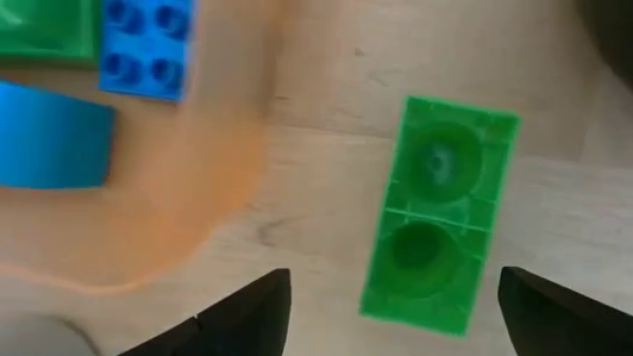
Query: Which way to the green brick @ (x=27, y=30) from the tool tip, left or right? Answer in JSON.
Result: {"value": "left"}
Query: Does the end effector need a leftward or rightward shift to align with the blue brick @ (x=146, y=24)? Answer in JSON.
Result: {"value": "left"}
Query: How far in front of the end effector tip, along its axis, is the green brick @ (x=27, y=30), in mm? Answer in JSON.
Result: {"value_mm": 38}
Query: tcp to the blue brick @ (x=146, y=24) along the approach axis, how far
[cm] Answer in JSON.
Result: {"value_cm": 4}
